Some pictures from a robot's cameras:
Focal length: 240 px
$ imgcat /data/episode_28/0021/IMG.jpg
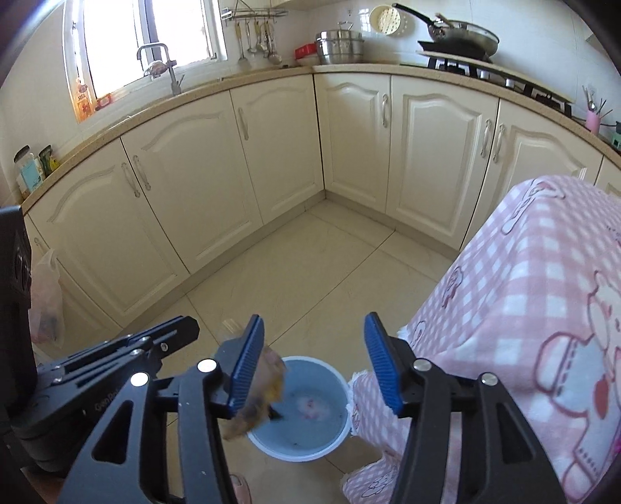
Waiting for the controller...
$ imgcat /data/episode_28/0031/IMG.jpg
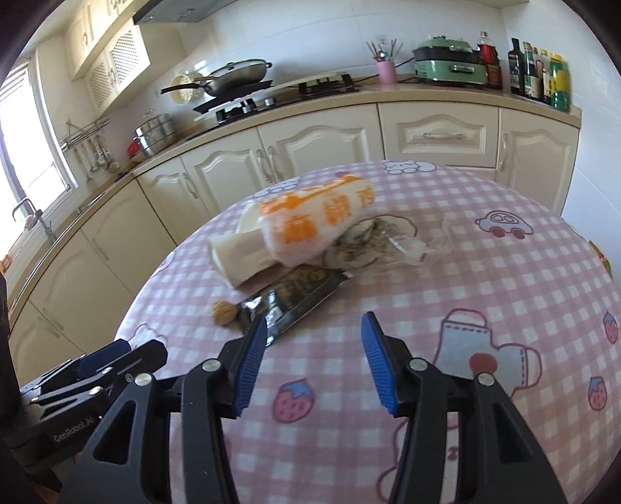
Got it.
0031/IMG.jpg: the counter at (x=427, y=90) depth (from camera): 50.8 centimeters
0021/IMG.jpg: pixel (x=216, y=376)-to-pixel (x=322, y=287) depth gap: 89.8 centimeters
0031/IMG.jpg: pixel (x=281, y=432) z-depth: 11.7 centimeters
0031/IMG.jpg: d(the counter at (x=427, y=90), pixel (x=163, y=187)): 119.6 centimeters
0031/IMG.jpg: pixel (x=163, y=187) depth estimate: 99.7 centimeters
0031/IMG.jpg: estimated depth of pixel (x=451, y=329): 13.9 centimeters
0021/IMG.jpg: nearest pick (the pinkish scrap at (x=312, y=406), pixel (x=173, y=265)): The pinkish scrap at (x=312, y=406)
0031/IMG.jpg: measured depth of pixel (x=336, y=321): 17.0 centimeters
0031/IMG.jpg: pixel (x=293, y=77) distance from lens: 98.9 centimeters
